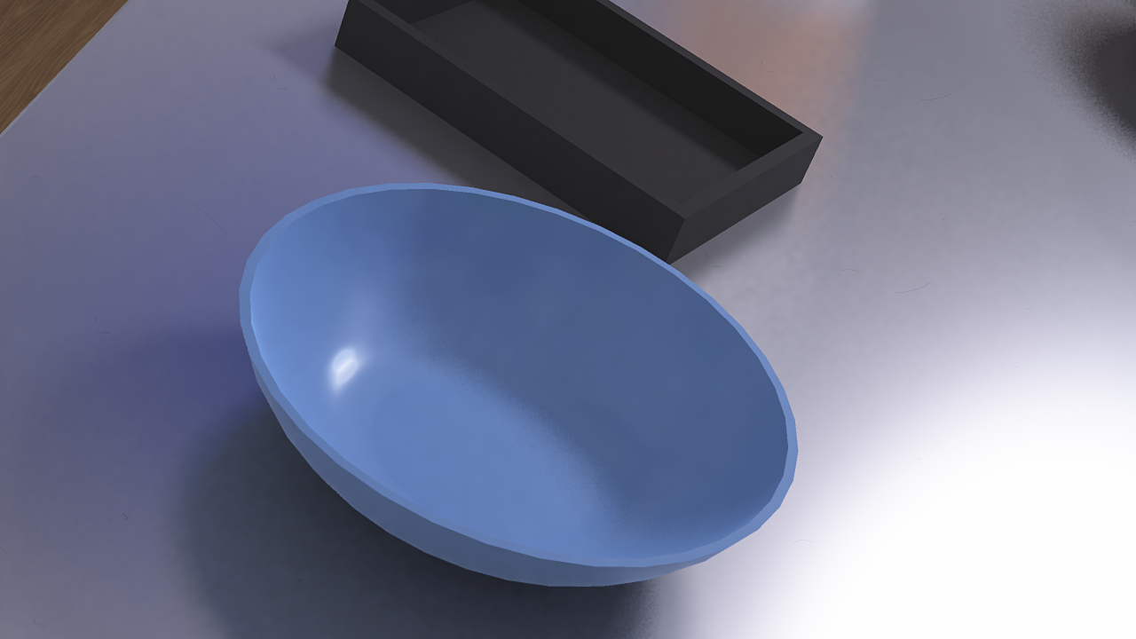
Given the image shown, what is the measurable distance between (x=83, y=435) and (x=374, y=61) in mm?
241

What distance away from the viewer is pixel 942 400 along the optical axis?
27.98 inches

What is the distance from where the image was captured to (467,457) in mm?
596

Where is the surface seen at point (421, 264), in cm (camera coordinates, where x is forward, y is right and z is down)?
(63.3, -4.4, -1.7)

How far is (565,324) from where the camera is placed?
0.64 metres

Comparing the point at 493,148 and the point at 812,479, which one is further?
the point at 493,148

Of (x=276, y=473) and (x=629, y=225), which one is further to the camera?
(x=629, y=225)

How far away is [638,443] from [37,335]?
17.5 cm

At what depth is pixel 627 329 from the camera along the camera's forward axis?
2.102ft

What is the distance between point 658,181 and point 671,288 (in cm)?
12.6

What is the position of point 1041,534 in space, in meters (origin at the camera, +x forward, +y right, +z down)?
(0.668, 0.150, 0.068)

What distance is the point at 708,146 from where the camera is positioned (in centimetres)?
79.1

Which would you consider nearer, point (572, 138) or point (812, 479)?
point (812, 479)

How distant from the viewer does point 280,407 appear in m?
0.53

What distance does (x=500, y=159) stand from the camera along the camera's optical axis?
739 mm

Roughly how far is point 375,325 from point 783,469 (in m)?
0.13

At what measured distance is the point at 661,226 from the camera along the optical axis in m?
0.71
